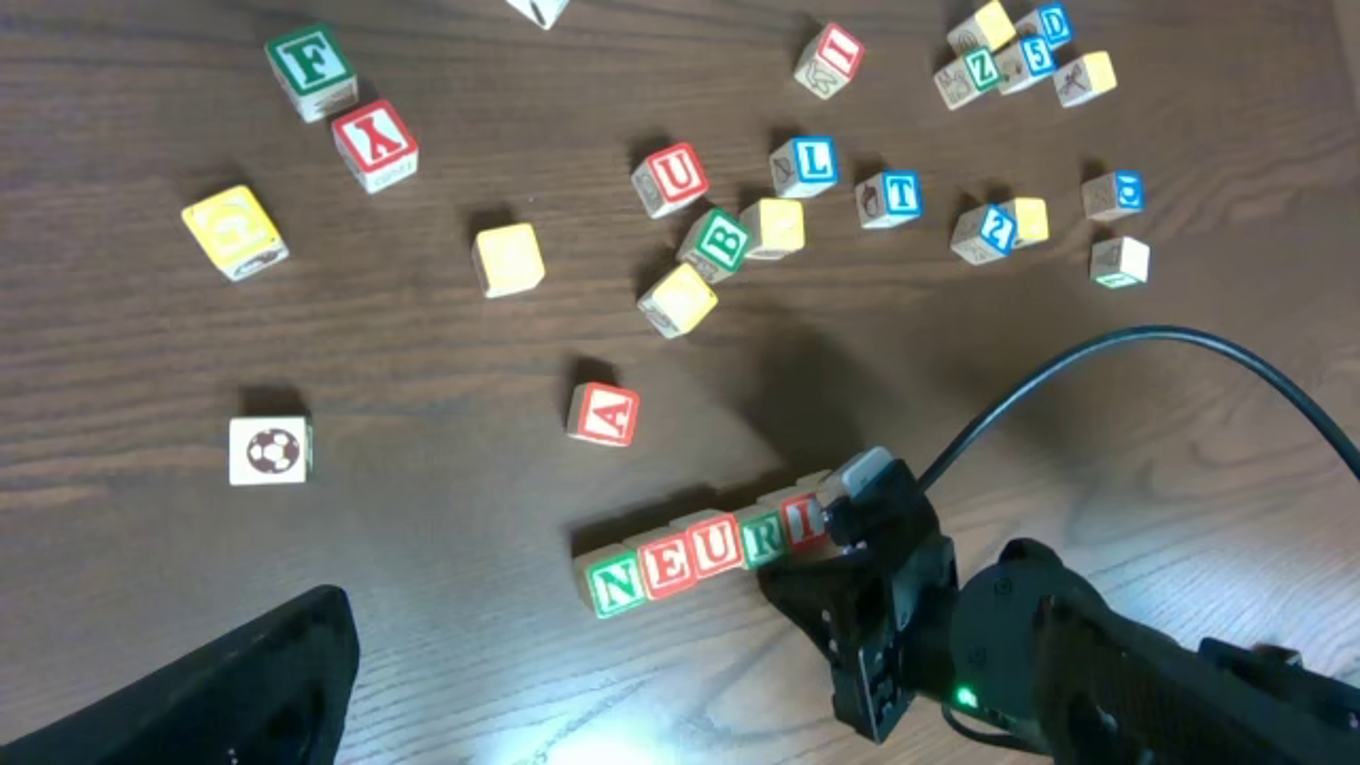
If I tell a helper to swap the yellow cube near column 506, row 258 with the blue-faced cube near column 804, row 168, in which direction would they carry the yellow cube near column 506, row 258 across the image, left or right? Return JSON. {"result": "right"}
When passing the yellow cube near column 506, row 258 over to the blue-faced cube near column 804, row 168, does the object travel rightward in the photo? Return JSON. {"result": "yes"}
